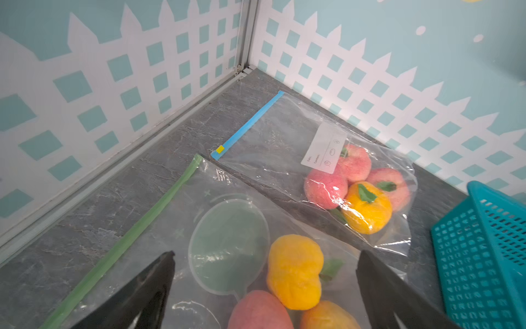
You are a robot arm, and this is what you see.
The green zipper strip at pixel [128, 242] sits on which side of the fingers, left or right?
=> Relative to my fingers, the green zipper strip at pixel [128, 242] is on my left.
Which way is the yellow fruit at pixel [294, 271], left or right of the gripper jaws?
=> Relative to my fingers, the yellow fruit at pixel [294, 271] is on my right.
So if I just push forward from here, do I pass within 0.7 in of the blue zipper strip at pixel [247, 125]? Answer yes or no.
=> no
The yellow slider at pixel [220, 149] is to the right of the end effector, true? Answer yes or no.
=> no
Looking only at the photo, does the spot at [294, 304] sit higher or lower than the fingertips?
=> The spot at [294, 304] is lower in the photo.
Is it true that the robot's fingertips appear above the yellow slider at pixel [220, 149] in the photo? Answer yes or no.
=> No.
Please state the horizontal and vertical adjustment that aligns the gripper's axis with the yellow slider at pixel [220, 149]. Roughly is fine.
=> Aligning the claw with the yellow slider at pixel [220, 149] in the tool frame takes 0.08 m to the left and 0.04 m down.
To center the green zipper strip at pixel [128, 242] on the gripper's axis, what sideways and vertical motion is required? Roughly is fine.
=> The in-plane displacement from the gripper axis to the green zipper strip at pixel [128, 242] amounts to 0.17 m to the left and 0.10 m down.
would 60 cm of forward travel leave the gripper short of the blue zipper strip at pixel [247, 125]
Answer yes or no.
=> no
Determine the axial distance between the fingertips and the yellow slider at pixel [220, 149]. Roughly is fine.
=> The remaining forward travel before the fingers are even with the yellow slider at pixel [220, 149] is 0.23 m.
